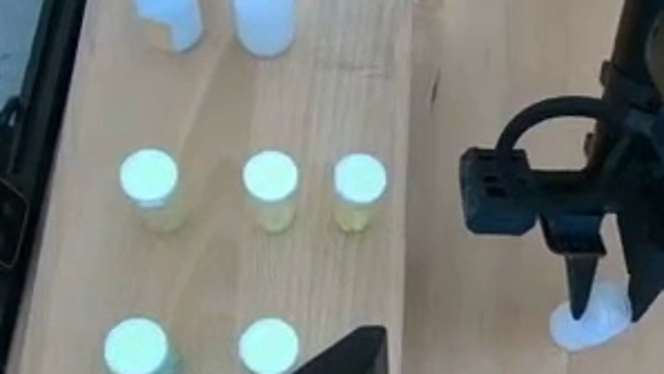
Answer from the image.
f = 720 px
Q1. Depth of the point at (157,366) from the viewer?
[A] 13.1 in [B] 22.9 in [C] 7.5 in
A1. [A] 13.1 in

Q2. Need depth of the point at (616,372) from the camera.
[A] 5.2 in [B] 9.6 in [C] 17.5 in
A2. [C] 17.5 in

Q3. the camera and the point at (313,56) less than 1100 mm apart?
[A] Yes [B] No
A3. [A] Yes

